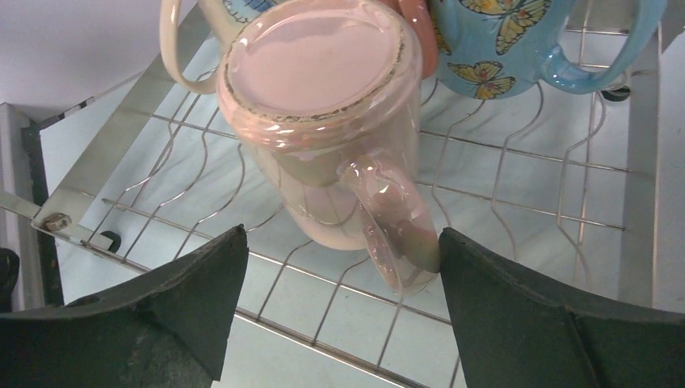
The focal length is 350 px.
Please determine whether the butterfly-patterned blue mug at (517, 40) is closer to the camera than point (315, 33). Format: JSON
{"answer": false}

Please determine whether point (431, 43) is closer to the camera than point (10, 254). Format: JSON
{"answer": true}

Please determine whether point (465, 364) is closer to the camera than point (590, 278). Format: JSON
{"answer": true}

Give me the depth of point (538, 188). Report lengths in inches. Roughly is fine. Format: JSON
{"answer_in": 10}

